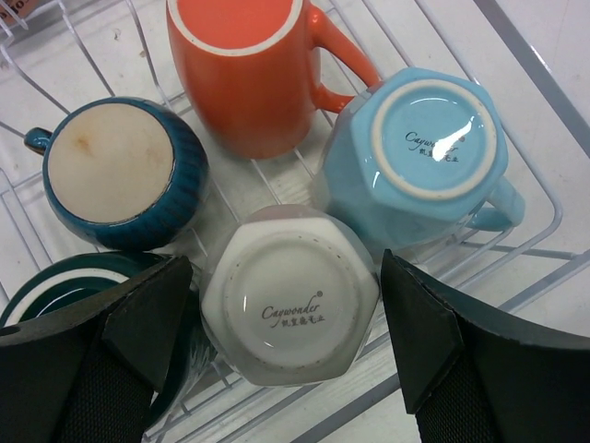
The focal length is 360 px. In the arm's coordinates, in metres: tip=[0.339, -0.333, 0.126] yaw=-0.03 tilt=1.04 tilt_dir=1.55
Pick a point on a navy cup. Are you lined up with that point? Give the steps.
Navy cup: at (115, 171)
Where the gripper would land if lowered straight down: (281, 283)
Offset right in the picture ≈ -0.083 m
Offset up in the picture ≈ 0.056 m
Picture right, in the arm's axes = (cos(yaw), sin(yaw)) = (cos(-0.03), sin(-0.03)) = (1.000, -0.030)
Picture up, in the arm's axes = (-sin(yaw), cos(yaw)) = (0.030, 1.000)
Move = offset right * picture right + offset up * picture up = -0.083 * (1.000, -0.030) + 0.056 * (0.030, 1.000) = (-0.081, 0.058) m
Goal = tip + move = (0.339, -0.333) + (-0.081, 0.058) = (0.258, -0.275) m
Length of the move = sqrt((-0.081)^2 + 0.058^2) = 0.100 m
Lined up (within 0.02 m)? 0.100 >= 0.02, so no
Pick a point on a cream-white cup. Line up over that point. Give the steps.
Cream-white cup: at (290, 309)
Where the gripper would land if lowered straight down: (281, 283)
Offset right in the picture ≈ 0.005 m
Offset up in the picture ≈ -0.009 m
Picture right, in the arm's axes = (cos(yaw), sin(yaw)) = (cos(-0.03), sin(-0.03)) = (1.000, -0.030)
Picture up, in the arm's axes = (-sin(yaw), cos(yaw)) = (0.030, 1.000)
Move = offset right * picture right + offset up * picture up = 0.005 * (1.000, -0.030) + (-0.009) * (0.030, 1.000) = (0.005, -0.009) m
Goal = tip + move = (0.339, -0.333) + (0.005, -0.009) = (0.344, -0.342) m
Length of the move = sqrt(0.005^2 + (-0.009)^2) = 0.010 m
Lined up already (within 0.02 m)? 0.010 < 0.02, so yes
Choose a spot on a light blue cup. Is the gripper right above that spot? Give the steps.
Light blue cup: at (424, 157)
Where the gripper would land if lowered straight down: (281, 283)
Offset right in the picture ≈ 0.054 m
Offset up in the picture ≈ 0.046 m
Picture right, in the arm's axes = (cos(yaw), sin(yaw)) = (cos(-0.03), sin(-0.03)) = (1.000, -0.030)
Picture up, in the arm's axes = (-sin(yaw), cos(yaw)) = (0.030, 1.000)
Move = offset right * picture right + offset up * picture up = 0.054 * (1.000, -0.030) + 0.046 * (0.030, 1.000) = (0.055, 0.044) m
Goal = tip + move = (0.339, -0.333) + (0.055, 0.044) = (0.394, -0.289) m
Length of the move = sqrt(0.055^2 + 0.044^2) = 0.070 m
Lined up (within 0.02 m)? 0.070 >= 0.02, so no
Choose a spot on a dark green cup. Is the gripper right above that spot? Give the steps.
Dark green cup: at (55, 286)
Where the gripper would land if lowered straight down: (281, 283)
Offset right in the picture ≈ -0.093 m
Offset up in the picture ≈ -0.002 m
Picture right, in the arm's axes = (cos(yaw), sin(yaw)) = (cos(-0.03), sin(-0.03)) = (1.000, -0.030)
Picture up, in the arm's axes = (-sin(yaw), cos(yaw)) = (0.030, 1.000)
Move = offset right * picture right + offset up * picture up = -0.093 * (1.000, -0.030) + (-0.002) * (0.030, 1.000) = (-0.093, 0.001) m
Goal = tip + move = (0.339, -0.333) + (-0.093, 0.001) = (0.246, -0.332) m
Length of the move = sqrt((-0.093)^2 + 0.001^2) = 0.093 m
Lined up (within 0.02 m)? 0.093 >= 0.02, so no
